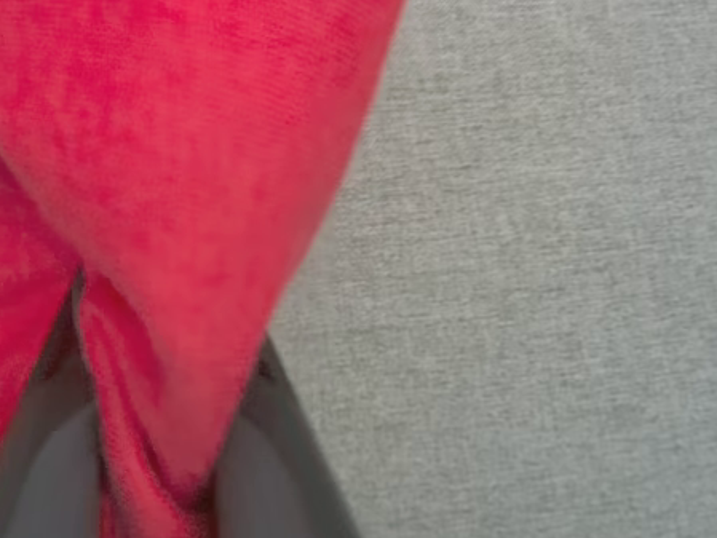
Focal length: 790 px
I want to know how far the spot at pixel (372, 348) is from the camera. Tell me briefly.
Depth: 7.6 inches.
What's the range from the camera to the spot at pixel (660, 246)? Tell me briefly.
I'd say 8.7 inches.
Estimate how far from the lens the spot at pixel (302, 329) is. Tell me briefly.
I'd say 7.4 inches.
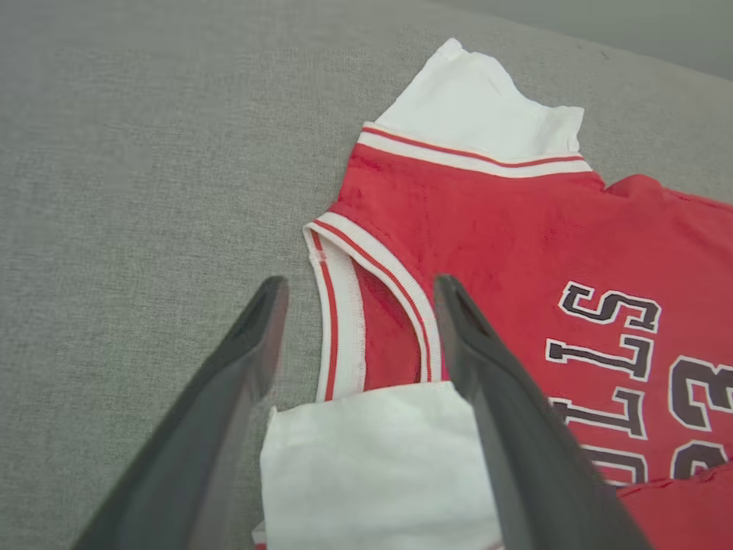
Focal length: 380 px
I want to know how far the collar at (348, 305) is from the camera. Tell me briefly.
Depth: 7.8 inches.
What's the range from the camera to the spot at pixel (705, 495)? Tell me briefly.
I'd say 8.0 inches.
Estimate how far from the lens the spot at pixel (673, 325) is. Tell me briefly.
I'd say 9.4 inches.
